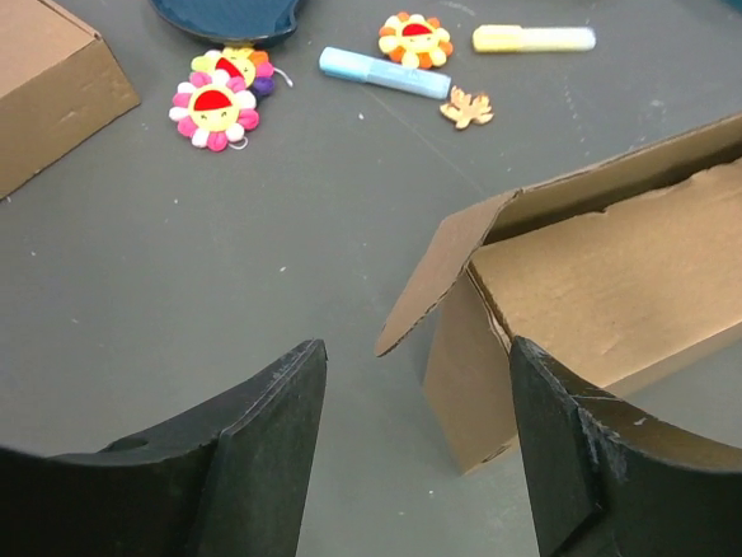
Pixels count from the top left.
How far in front of the end effector tip, along its axis, is the yellow marker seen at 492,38?

16 inches

Give me the range from the camera to the box seen at 644,260.

7 inches

Find the left/right offset of the box seen at 644,260 relative to the tips of the gripper.

3 inches to the right

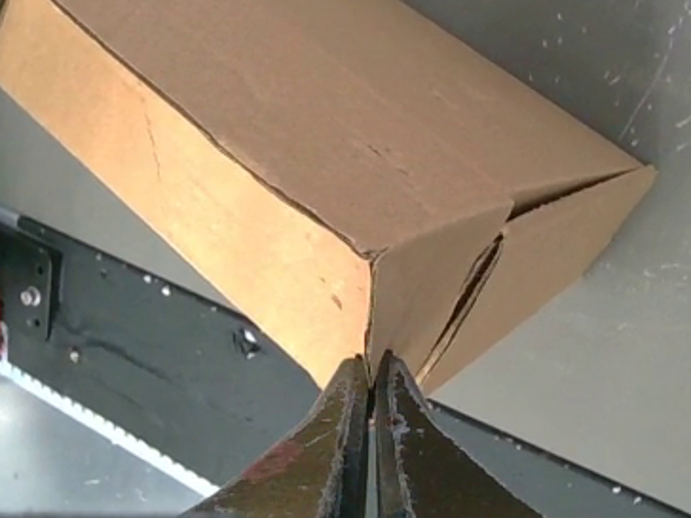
Give me the range from the camera to the box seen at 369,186.

7 inches

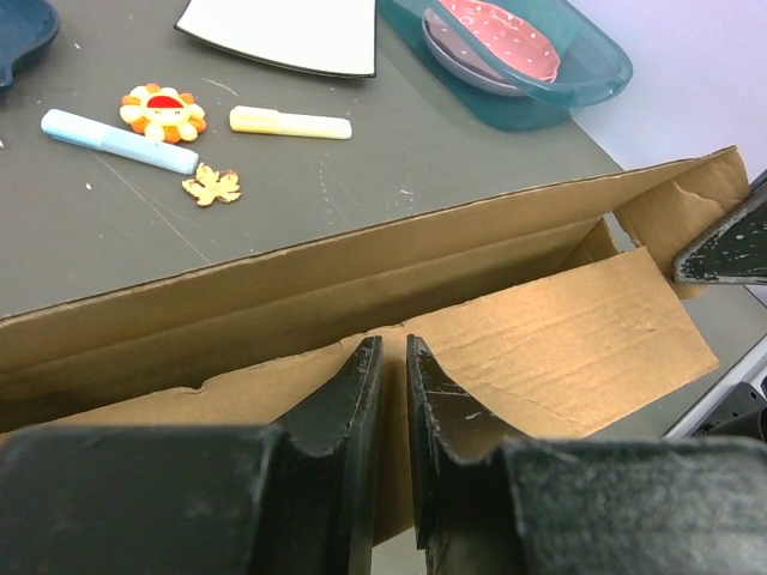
Give me the range from the camera to the blue tube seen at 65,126.

15 inches

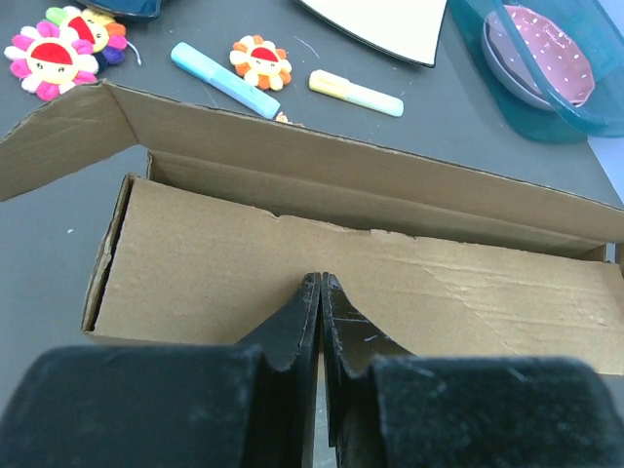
Give me the range from the camera to the box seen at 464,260.

7 inches

